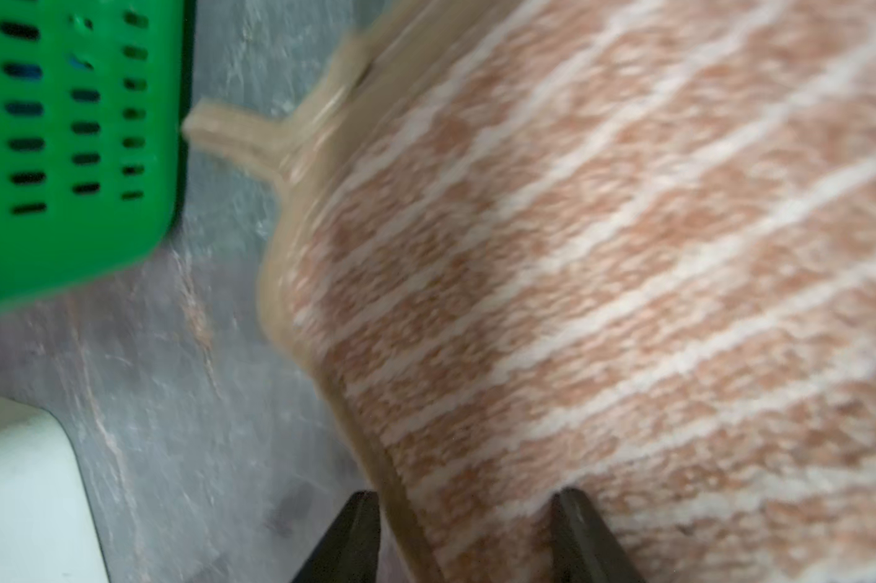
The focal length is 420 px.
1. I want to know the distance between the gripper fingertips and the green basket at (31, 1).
138 mm
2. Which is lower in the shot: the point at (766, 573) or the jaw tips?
the point at (766, 573)
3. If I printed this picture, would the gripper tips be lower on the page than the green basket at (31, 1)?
yes
